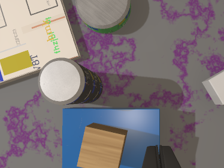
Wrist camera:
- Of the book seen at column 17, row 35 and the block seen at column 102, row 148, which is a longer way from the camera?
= book
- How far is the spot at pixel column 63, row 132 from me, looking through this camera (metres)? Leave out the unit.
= 0.342
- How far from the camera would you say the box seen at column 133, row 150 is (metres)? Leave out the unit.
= 0.328
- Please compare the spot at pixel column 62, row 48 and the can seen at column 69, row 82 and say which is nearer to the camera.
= can seen at column 69, row 82
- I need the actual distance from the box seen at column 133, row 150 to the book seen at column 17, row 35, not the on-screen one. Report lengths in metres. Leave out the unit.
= 0.261
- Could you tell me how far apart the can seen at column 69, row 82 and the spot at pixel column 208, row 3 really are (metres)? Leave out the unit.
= 0.270
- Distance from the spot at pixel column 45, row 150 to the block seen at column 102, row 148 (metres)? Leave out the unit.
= 0.159
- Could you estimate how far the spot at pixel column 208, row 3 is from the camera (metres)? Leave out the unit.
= 0.389
